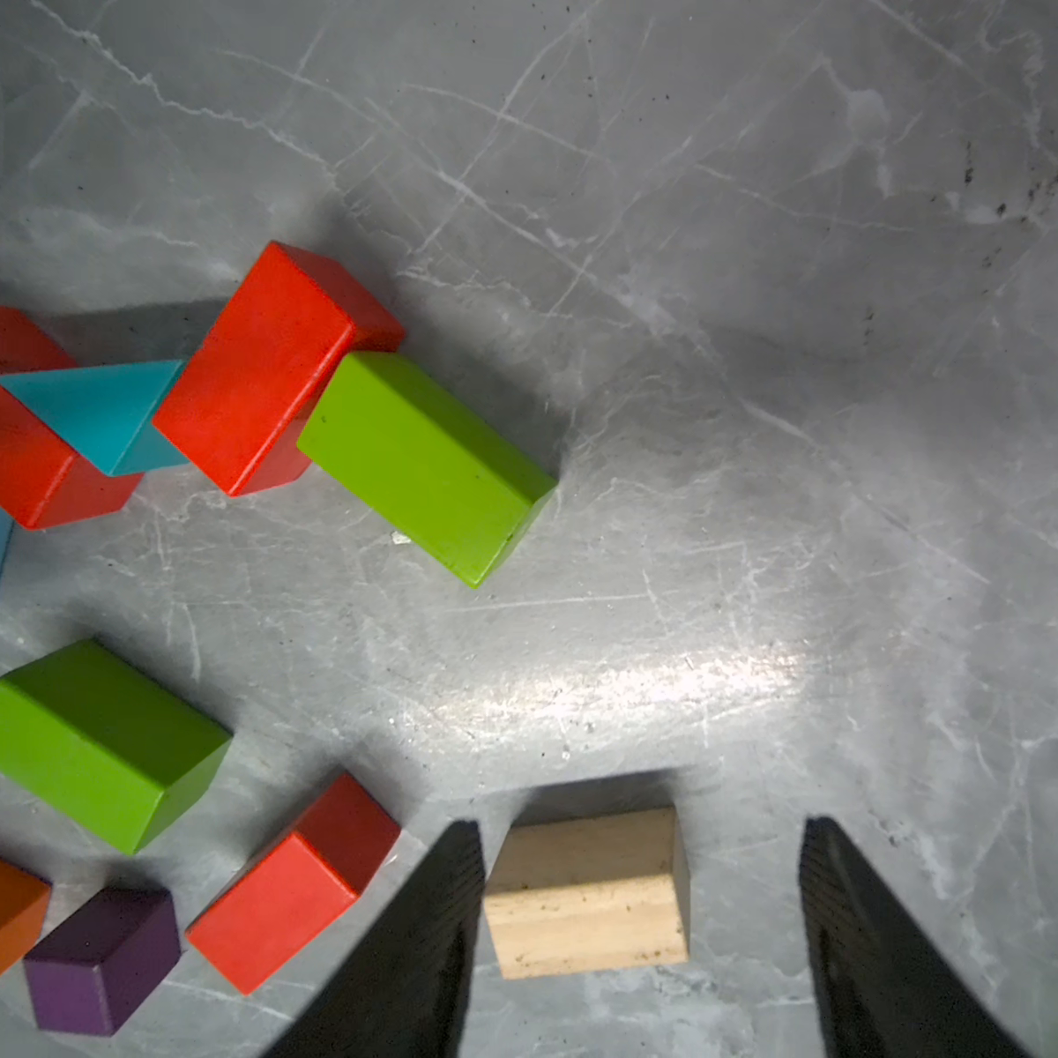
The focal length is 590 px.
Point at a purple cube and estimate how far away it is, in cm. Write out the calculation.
Pixel: (100, 960)
Opposite edges: (64, 921), (143, 999)
Size in the image = sqrt((143 - 64)^2 + (999 - 921)^2) = 111 px
Real size: about 3.9 cm
Distance from the camera = focal length * real size / size in the image = 590 * 3.9 / 111 = 20.7 cm
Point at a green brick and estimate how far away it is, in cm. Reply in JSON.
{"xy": [107, 747], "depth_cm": 18.5}
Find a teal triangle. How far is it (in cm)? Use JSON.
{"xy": [95, 406], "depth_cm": 16.1}
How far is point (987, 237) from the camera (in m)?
0.16
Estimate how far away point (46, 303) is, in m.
0.19
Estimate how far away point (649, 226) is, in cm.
16.7
